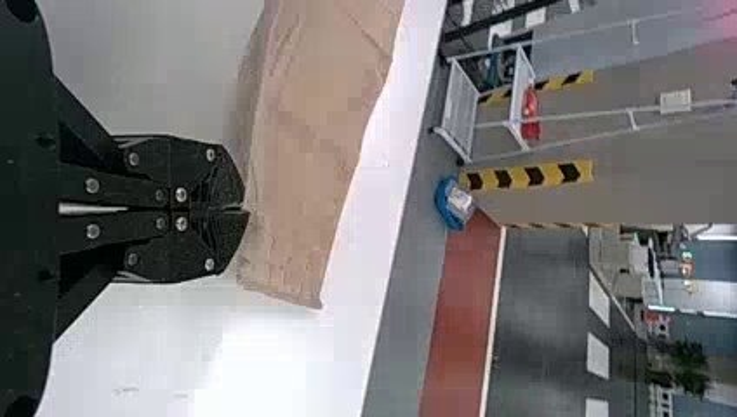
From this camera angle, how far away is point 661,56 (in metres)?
2.023

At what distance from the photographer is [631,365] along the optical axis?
9.374 metres

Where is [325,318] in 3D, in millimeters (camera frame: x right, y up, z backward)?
(-62, -143, -481)

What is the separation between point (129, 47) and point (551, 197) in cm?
241.8

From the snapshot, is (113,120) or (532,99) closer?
(113,120)

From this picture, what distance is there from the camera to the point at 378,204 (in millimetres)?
576

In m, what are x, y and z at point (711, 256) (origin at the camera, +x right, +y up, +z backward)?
(9.621, -1.410, -10.663)

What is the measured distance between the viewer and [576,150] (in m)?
2.088

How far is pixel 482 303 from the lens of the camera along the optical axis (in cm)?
277.3

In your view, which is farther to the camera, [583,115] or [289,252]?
[583,115]

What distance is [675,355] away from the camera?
11.390 m

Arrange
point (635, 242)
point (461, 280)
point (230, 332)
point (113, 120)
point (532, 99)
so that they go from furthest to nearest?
point (635, 242)
point (461, 280)
point (532, 99)
point (230, 332)
point (113, 120)

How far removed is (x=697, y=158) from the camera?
68.40 inches

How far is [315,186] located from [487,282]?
104.79 inches

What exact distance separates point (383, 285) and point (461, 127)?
2.040 metres

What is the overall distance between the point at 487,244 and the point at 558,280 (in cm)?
220.1

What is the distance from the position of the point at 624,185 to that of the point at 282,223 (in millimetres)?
2186

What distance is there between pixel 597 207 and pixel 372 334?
7.501 feet

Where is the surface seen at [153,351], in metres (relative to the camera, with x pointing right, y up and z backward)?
(-0.192, -0.126, -0.326)

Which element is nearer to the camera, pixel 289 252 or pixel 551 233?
pixel 289 252

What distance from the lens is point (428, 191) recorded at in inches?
88.02

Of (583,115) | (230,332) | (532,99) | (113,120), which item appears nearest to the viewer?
(113,120)

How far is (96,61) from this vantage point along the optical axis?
30.6 centimetres
